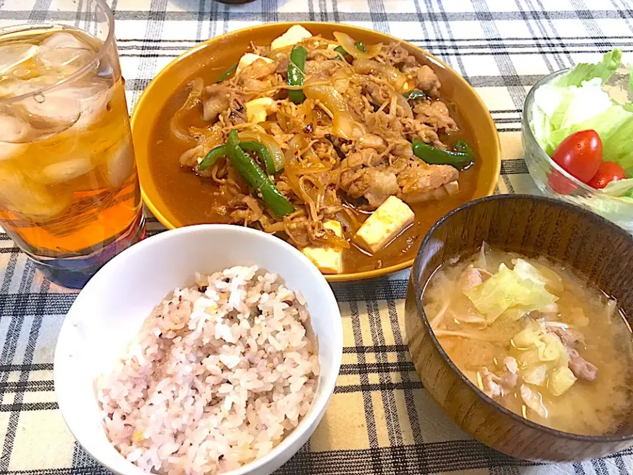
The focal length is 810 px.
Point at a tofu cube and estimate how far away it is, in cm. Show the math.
Location: (384, 225)
Edges: (360, 246), (406, 205)
Size in pixels = √((406 − 360)² + (246 − 205)²) = 62 px
True size ≈ 3.7 cm
Distance = focal length × true size / size in pixels = 810 × 3.7 / 62 = 48.3 cm
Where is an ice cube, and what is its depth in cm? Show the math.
Location: (53, 109)
Edges: (22, 106), (80, 110)
Size in pixels = √((80 − 22)² + (110 − 106)²) = 58 px
True size ≈ 2.8 cm
Distance = focal length × true size / size in pixels = 810 × 2.8 / 58 = 39.1 cm
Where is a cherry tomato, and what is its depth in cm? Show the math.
Location: (580, 154)
Edges: (569, 173), (594, 130)
Size in pixels = √((594 − 569)² + (173 − 130)²) = 50 px
True size ≈ 3.0 cm
Distance = focal length × true size / size in pixels = 810 × 3.0 / 50 = 48.6 cm
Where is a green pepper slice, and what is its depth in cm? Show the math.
Location: (256, 177)
Edges: (229, 132), (287, 215)
Size in pixels = √((287 − 229)² + (215 − 132)²) = 101 px
True size ≈ 6.2 cm
Distance = focal length × true size / size in pixels = 810 × 6.2 / 101 = 49.7 cm
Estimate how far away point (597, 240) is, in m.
0.41
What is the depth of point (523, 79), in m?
0.61
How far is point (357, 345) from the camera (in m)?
0.44
